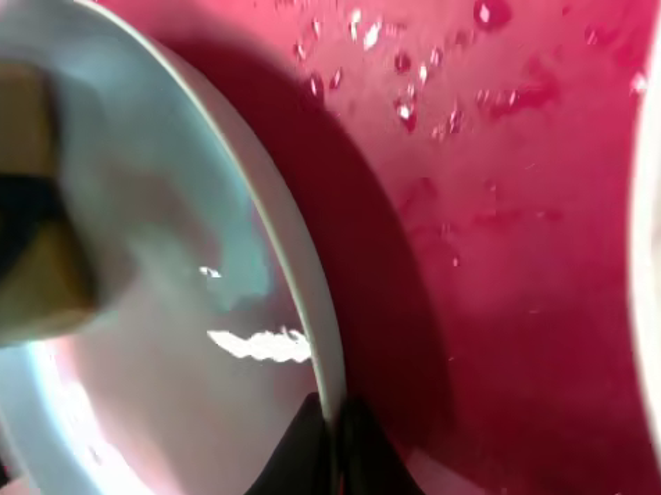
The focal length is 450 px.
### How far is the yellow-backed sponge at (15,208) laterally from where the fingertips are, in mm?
Left 96 millimeters

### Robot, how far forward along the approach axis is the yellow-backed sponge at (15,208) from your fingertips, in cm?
5.4 centimeters

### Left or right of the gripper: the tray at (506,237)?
Right

